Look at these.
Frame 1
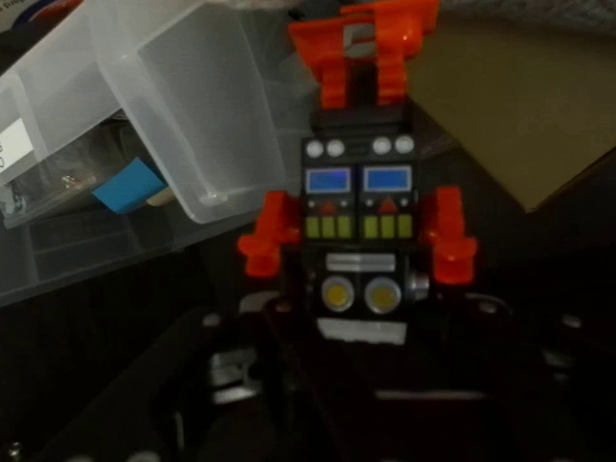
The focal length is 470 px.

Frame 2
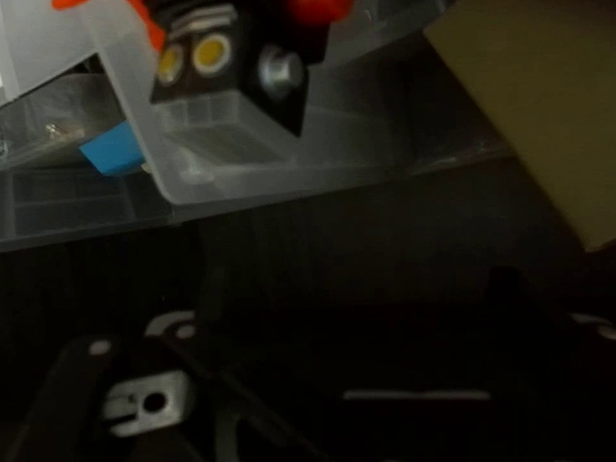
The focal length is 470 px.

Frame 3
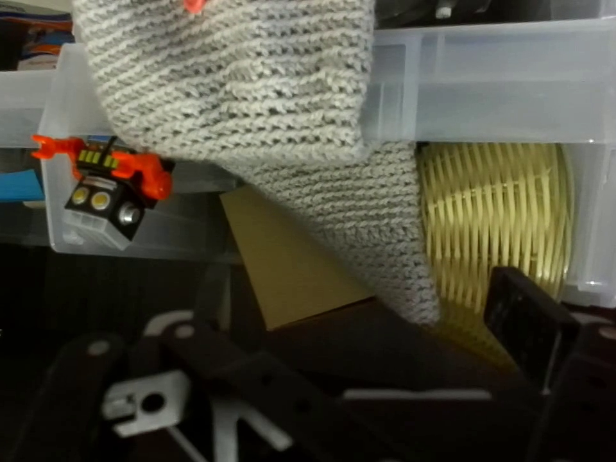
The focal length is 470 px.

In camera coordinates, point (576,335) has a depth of 0.12 meters.
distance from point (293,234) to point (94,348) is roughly 0.22 meters
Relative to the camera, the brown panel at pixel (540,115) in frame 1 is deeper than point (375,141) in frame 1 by 0.07 meters.
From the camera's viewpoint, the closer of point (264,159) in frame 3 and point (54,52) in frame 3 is point (264,159) in frame 3.
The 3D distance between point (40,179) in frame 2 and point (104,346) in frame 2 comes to 0.35 meters.
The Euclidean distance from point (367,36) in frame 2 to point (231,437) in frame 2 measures 0.17 meters.
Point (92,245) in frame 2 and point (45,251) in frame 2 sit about 0.05 meters from each other.
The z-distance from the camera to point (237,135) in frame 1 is 0.21 meters.
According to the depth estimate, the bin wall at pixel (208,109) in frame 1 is 0.19 meters from the camera.
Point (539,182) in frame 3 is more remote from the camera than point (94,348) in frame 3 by 0.13 meters.
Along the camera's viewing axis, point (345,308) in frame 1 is 0.13 meters out.
